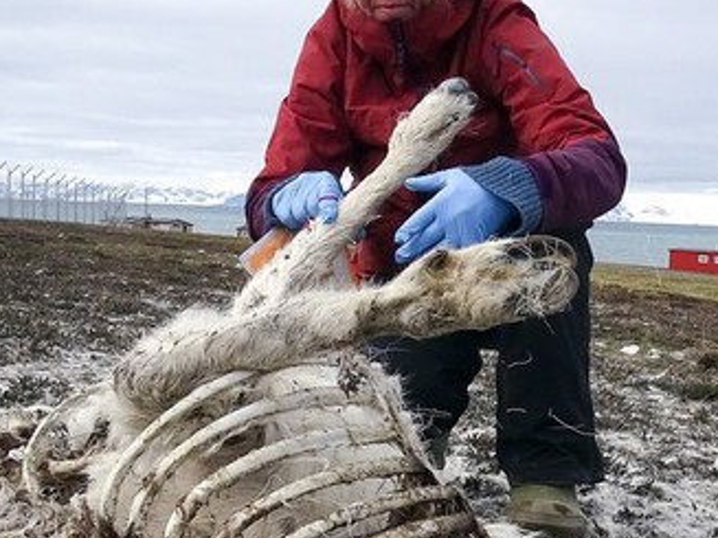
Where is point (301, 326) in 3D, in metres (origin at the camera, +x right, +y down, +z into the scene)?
(-0.15, 0.15, 2.63)

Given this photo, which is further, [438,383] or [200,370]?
[438,383]

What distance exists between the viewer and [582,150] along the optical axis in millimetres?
3425

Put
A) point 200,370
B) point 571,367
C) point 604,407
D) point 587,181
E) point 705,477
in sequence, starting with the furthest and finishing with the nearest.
1. point 604,407
2. point 705,477
3. point 571,367
4. point 587,181
5. point 200,370

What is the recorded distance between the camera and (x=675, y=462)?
587 cm

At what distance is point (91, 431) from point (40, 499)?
1.05 ft

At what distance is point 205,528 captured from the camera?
8.75 ft

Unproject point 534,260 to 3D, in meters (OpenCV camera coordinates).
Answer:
(0.41, -0.02, 2.30)

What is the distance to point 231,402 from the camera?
290 centimetres

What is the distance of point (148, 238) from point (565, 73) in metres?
43.6

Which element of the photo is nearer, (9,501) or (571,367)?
(9,501)

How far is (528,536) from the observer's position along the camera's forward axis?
3.45 m

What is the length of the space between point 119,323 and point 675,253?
61.5 meters

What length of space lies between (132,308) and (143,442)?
10.8 meters

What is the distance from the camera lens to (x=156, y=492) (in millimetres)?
2722

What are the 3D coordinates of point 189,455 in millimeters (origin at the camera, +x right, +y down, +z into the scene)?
(-450, 504, 2735)

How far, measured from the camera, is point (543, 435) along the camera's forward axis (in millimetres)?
4015

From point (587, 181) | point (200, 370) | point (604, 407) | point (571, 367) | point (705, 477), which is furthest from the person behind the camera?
point (604, 407)

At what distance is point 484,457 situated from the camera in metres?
5.64

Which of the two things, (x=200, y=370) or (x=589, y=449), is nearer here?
(x=200, y=370)

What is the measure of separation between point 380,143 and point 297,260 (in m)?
1.35

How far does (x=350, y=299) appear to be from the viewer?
100 inches

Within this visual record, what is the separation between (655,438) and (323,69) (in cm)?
382
